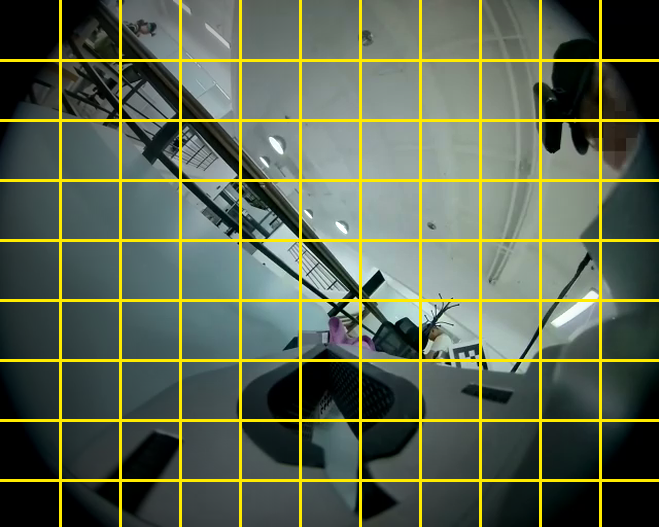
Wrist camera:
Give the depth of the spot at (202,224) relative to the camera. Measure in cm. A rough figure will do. 40
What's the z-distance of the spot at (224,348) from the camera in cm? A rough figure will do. 18
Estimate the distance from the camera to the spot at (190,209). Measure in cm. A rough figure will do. 38
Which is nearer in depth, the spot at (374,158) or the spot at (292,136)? spot at (374,158)
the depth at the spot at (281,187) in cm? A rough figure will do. 555
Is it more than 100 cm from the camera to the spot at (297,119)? yes
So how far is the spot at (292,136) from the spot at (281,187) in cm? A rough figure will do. 213
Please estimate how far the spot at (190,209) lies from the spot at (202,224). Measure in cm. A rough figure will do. 7
